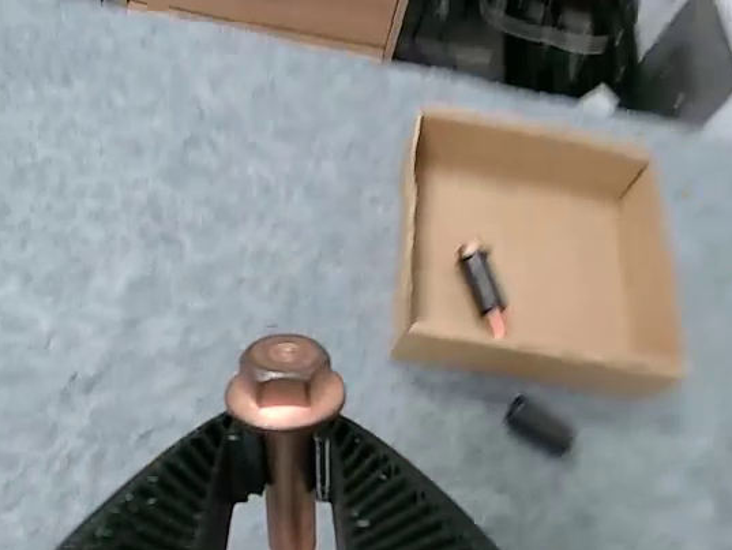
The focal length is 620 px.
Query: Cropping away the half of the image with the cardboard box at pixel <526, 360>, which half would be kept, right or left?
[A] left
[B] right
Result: A
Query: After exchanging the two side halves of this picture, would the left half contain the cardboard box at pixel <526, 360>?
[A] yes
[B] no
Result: A
